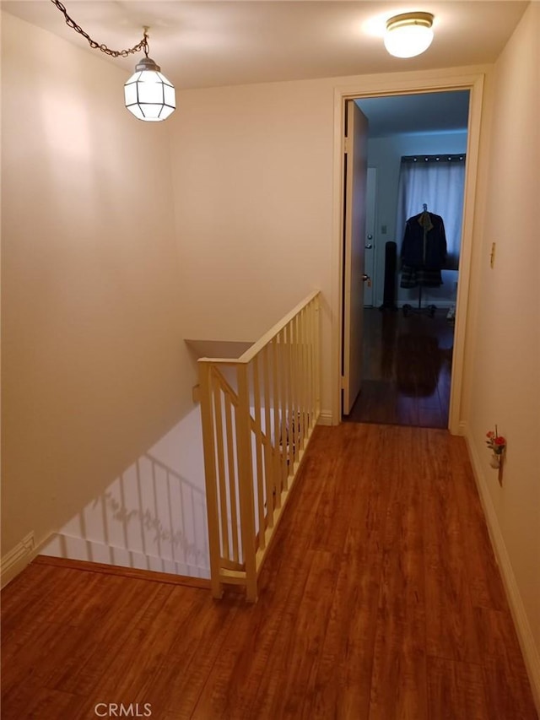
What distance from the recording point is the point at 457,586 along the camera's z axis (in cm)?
208

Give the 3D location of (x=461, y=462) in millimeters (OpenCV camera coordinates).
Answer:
(1169, 627, 3111)

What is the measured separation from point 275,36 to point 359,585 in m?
2.47

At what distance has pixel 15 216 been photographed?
7.20 feet

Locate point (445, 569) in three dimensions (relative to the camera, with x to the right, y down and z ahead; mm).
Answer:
(754, 896, 2188)

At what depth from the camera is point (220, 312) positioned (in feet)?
12.5

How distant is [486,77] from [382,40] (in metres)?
0.85

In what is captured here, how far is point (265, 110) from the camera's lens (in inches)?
131

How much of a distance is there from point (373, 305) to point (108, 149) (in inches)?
223

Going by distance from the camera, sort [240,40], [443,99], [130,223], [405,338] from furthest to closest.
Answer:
[405,338] > [443,99] > [130,223] > [240,40]

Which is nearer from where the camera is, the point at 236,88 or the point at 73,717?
the point at 73,717

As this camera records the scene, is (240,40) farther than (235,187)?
No

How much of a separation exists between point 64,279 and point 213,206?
1.41m

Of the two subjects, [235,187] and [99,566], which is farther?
[235,187]

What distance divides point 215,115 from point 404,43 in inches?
61.3

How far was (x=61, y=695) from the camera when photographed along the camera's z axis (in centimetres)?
162

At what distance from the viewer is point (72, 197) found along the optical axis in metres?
2.57

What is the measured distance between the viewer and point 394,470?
3.05 m

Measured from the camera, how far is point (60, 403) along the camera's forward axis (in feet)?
8.36

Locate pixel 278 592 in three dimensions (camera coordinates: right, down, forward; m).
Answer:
(0.03, 0.94, 2.08)

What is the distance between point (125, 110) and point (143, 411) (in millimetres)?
1845

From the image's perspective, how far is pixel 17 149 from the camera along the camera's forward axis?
2.18m

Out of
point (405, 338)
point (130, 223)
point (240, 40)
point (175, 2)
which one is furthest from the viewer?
point (405, 338)
